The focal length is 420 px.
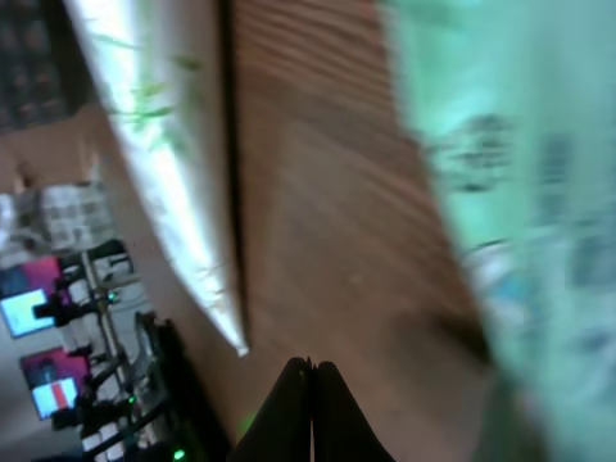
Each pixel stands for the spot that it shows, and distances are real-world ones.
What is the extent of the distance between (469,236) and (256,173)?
0.097 meters

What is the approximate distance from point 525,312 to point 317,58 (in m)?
0.082

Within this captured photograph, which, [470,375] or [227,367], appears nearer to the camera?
[470,375]

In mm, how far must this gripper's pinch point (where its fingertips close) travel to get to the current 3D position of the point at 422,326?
30

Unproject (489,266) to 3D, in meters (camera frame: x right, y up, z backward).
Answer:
(0.039, -0.007, -0.087)

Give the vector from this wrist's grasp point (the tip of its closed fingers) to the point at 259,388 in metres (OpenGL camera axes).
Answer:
(-0.027, -0.051, -0.132)

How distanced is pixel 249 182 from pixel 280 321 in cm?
6.1

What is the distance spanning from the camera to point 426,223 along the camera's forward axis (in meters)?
0.094

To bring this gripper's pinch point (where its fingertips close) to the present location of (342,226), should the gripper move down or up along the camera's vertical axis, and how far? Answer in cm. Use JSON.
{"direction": "up", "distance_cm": 3.6}

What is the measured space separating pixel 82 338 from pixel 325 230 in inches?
102.85

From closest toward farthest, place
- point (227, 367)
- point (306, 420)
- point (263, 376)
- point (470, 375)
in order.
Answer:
point (306, 420)
point (470, 375)
point (263, 376)
point (227, 367)

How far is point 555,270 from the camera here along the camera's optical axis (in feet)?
0.260

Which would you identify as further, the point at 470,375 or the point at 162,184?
the point at 162,184

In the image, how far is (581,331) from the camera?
78 mm

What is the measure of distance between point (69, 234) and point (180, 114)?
972mm

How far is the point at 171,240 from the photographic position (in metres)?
0.205

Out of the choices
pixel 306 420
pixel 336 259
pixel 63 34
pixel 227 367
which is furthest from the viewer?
pixel 63 34

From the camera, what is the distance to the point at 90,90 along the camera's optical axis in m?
0.423

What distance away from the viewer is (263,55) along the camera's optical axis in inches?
5.41

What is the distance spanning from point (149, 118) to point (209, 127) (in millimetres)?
22

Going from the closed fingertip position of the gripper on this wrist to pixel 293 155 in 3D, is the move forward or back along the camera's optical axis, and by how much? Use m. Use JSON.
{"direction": "forward", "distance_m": 0.042}

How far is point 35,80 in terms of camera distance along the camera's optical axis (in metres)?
0.380

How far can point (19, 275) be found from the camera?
8.029 ft

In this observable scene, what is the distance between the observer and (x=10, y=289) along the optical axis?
2440mm

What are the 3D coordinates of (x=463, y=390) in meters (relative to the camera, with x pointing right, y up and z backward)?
(0.036, -0.037, -0.096)

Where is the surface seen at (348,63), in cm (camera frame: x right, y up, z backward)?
(1.0, 4.2, -10.3)
